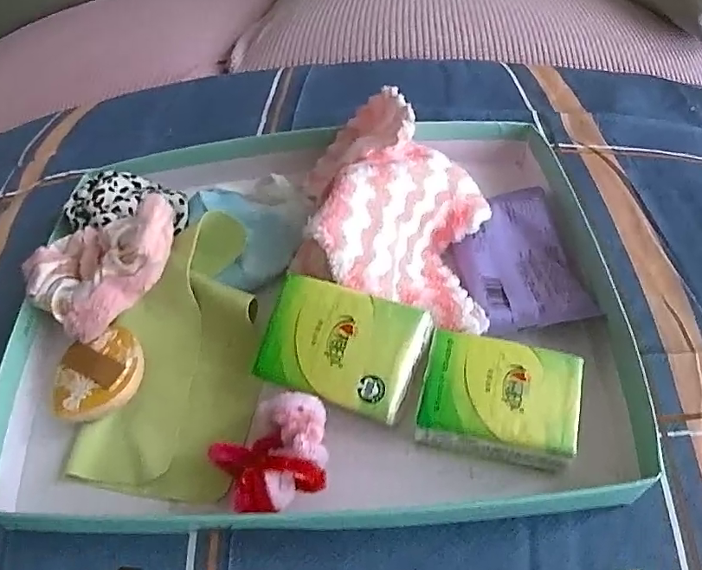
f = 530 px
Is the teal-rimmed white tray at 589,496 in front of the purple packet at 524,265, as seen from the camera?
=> yes
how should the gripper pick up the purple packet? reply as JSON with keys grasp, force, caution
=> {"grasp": "pinch a free edge of the packet", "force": "light", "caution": "it partly touches the pink and white striped item, so lift slowly and avoid dragging that along"}
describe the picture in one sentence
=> A shallow white tray with a teal rim sits on a blue patterned cloth, holding two green packs, a purple packet, a pink and white striped fuzzy item, a green sheet, scrunchie-like fabric pieces and a few other small items.
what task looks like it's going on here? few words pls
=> probably picking or sorting small soft items
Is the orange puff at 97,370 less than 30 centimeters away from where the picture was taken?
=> yes
